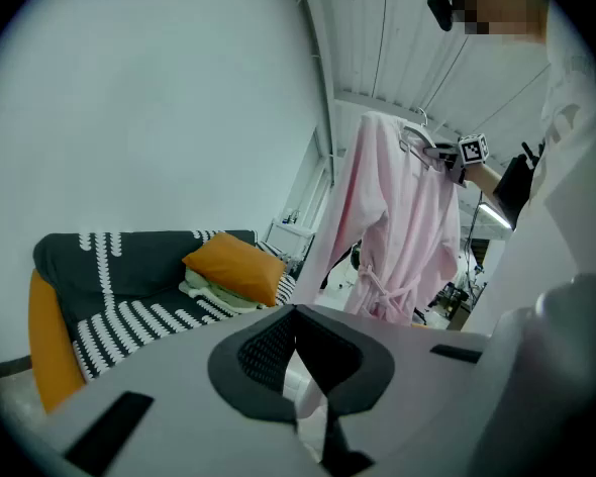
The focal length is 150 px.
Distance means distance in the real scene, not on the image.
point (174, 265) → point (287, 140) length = 147.3 cm
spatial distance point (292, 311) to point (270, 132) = 138.0 cm
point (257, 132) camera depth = 95.3 cm
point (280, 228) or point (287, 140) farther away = point (280, 228)
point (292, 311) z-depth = 9.9 cm
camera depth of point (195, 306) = 61.7 cm
